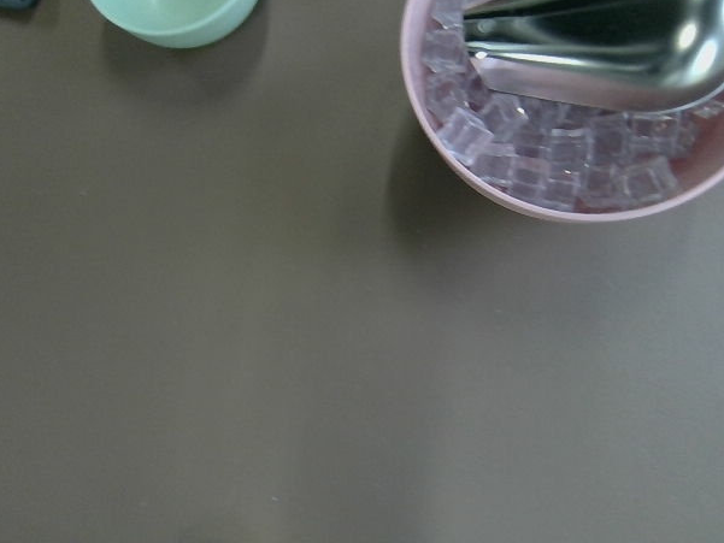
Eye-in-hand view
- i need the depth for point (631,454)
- Approx. 0.357 meters.
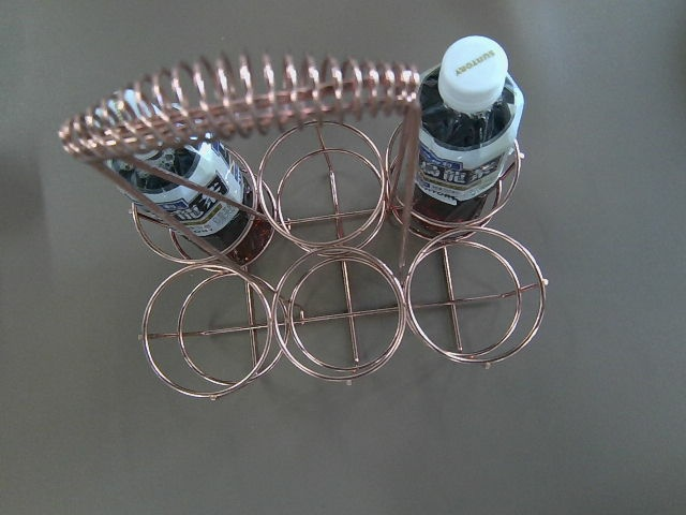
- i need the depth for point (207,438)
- Approx. 0.432 meters.
